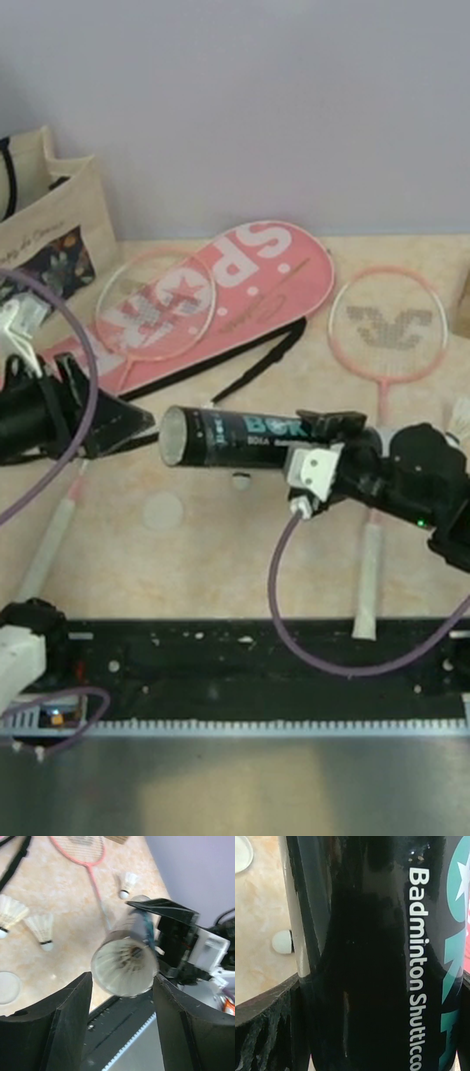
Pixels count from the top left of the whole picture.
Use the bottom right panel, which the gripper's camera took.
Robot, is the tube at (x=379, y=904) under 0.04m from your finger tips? No
